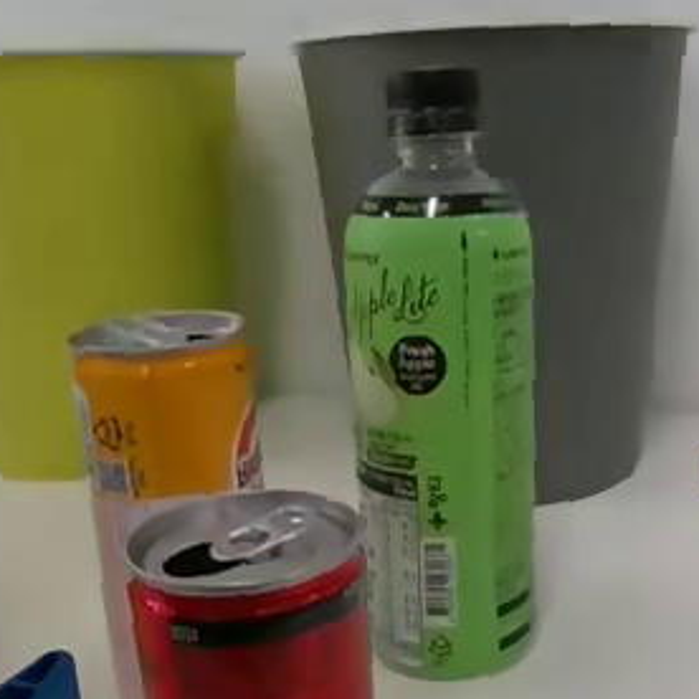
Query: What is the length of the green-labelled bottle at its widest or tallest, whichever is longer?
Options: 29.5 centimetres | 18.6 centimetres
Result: 18.6 centimetres
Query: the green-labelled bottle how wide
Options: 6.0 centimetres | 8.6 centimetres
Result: 6.0 centimetres
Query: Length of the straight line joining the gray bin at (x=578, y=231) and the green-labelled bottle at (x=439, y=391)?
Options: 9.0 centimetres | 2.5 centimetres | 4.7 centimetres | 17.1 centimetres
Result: 17.1 centimetres
